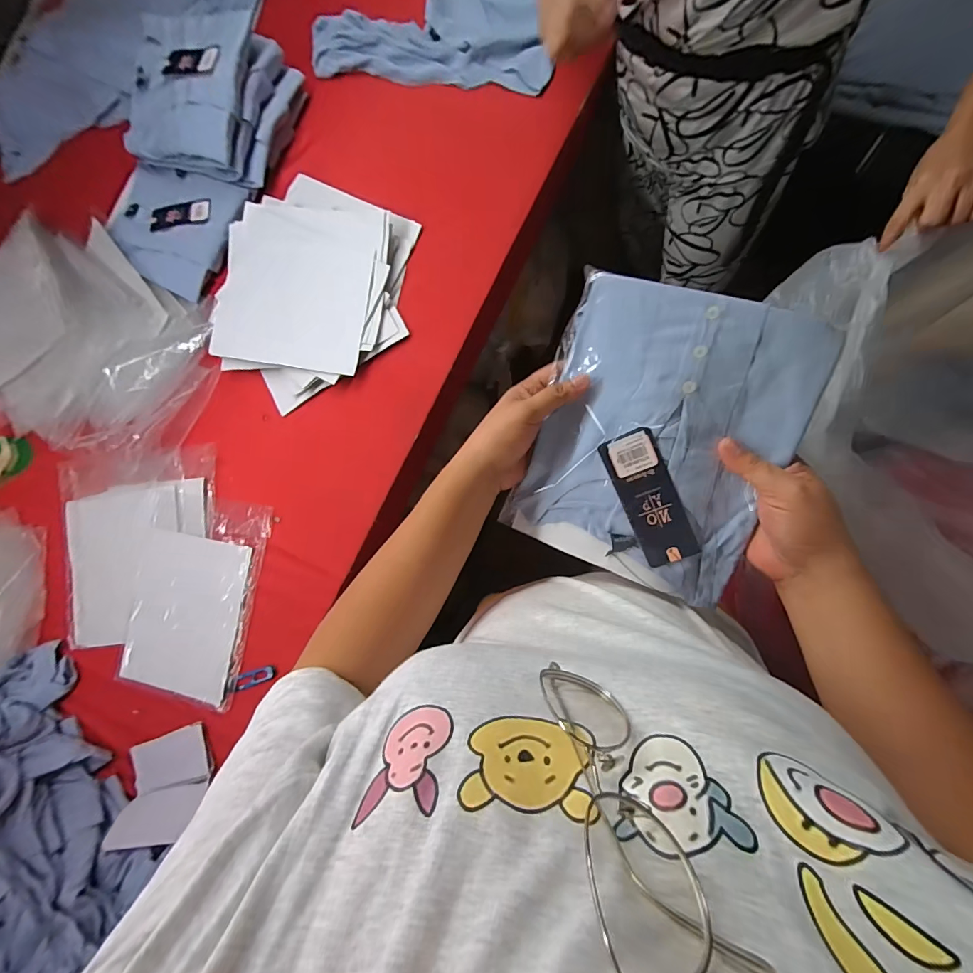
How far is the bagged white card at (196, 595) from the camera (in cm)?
70.2
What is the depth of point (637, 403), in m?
0.362
